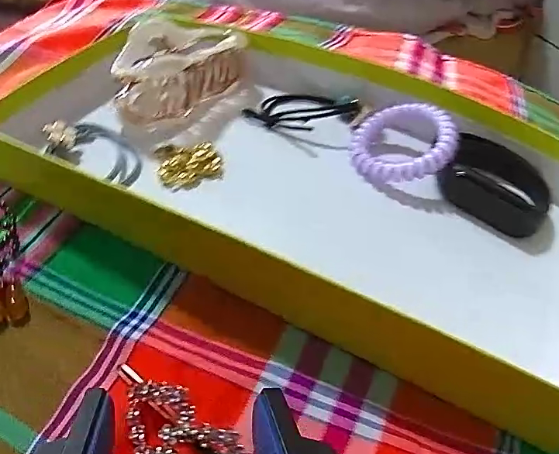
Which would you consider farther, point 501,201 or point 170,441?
point 501,201

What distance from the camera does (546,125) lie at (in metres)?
0.281

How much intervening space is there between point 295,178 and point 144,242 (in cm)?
7.7

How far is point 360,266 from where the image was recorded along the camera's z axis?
0.182 meters

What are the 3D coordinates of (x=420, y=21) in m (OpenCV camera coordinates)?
(0.223, -0.309, 0.653)

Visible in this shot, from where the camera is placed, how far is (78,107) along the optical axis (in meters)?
0.245

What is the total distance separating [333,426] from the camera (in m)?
0.138

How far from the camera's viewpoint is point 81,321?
0.506ft

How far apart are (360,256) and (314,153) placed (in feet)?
0.218

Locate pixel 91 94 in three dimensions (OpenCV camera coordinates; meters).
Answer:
(-0.105, -0.079, 0.253)

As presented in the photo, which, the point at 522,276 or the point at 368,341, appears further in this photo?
the point at 522,276

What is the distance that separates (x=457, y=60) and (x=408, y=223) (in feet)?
0.634

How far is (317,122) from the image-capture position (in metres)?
0.251

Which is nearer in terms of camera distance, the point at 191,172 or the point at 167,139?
the point at 191,172

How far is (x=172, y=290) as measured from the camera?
16.8 centimetres

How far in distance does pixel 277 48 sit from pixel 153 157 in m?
0.104

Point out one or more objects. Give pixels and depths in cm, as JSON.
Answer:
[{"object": "rhinestone hair clip", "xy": [183, 453], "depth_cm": 12.5}]

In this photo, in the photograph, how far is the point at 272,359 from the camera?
0.152 m
